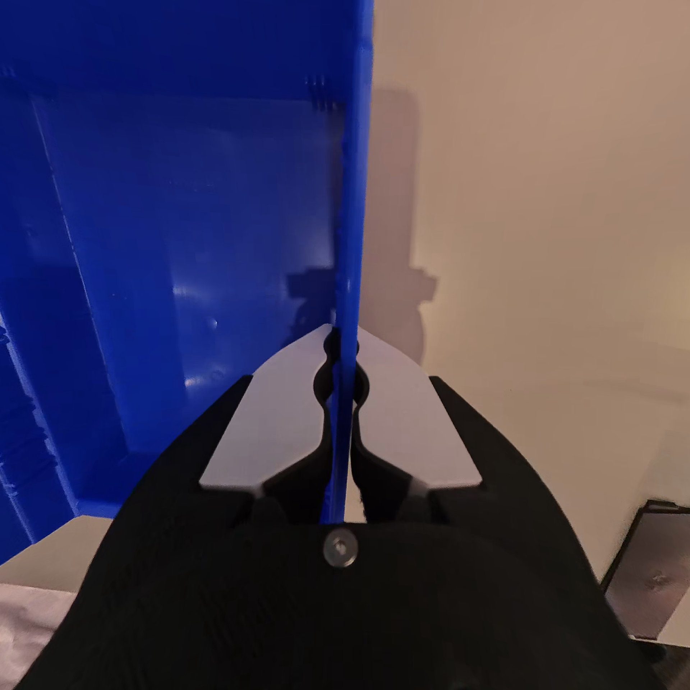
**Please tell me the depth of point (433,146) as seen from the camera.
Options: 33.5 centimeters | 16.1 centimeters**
16.1 centimeters

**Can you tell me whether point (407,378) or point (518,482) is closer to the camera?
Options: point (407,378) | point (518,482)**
point (518,482)

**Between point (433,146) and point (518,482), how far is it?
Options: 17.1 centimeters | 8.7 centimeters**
17.1 centimeters

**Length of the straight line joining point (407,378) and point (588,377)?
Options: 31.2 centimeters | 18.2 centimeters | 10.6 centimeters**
18.2 centimeters

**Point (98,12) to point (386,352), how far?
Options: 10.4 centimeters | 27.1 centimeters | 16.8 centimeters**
16.8 centimeters

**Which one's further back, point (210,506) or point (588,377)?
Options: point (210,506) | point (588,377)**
point (588,377)

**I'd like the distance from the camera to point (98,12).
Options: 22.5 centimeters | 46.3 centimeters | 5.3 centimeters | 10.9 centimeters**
10.9 centimeters

